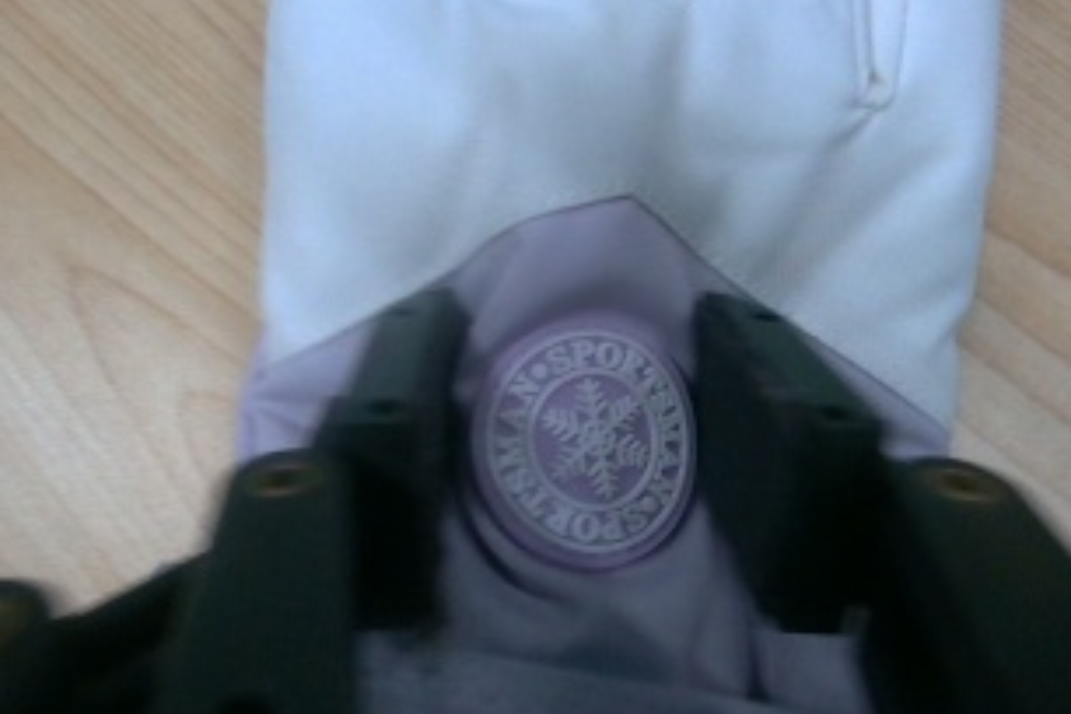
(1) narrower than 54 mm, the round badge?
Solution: Yes
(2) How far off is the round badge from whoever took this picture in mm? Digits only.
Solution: 92
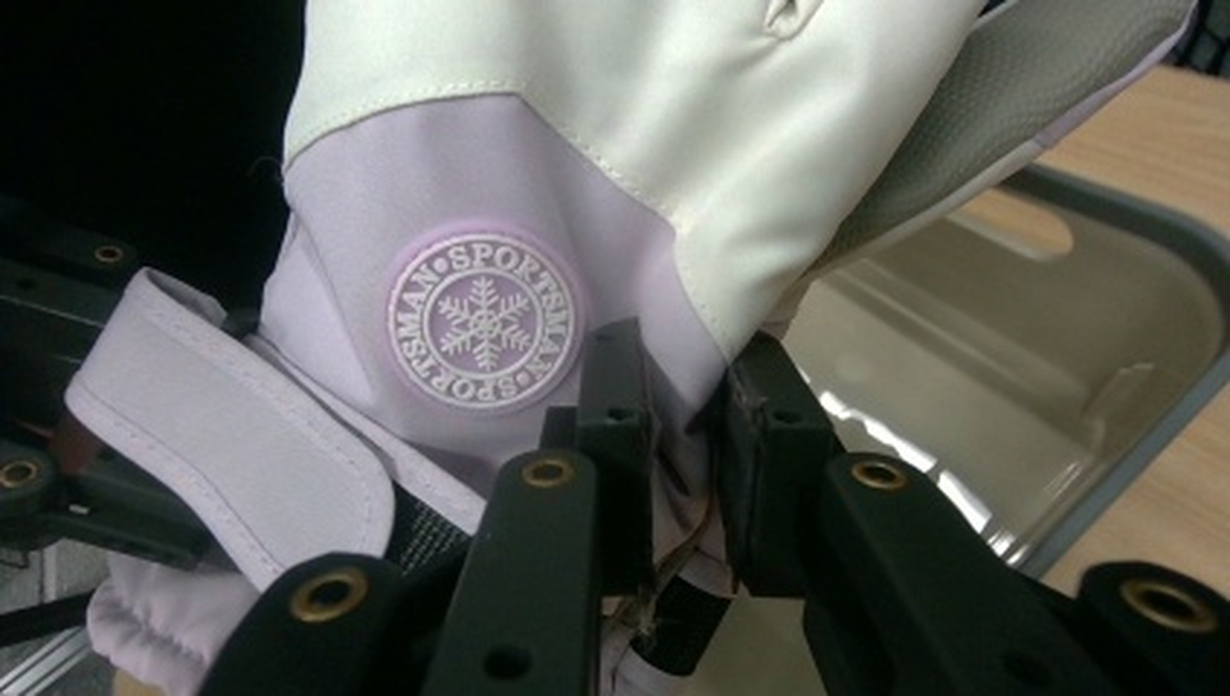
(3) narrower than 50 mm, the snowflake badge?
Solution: Yes
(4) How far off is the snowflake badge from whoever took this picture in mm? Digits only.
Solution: 88
